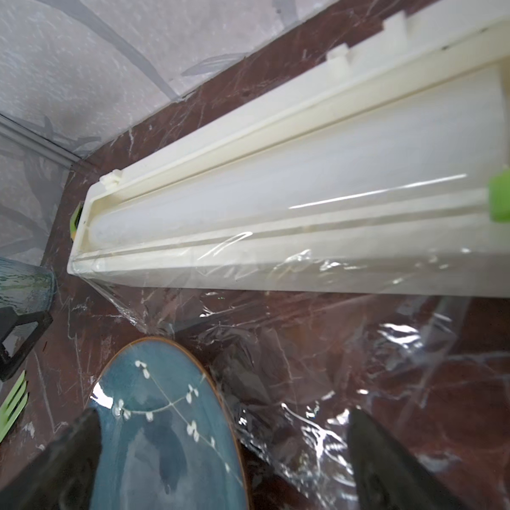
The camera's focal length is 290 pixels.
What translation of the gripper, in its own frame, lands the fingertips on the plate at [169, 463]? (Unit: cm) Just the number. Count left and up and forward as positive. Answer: [4.1, -14.6, 7.0]
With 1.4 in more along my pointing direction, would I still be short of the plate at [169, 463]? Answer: yes
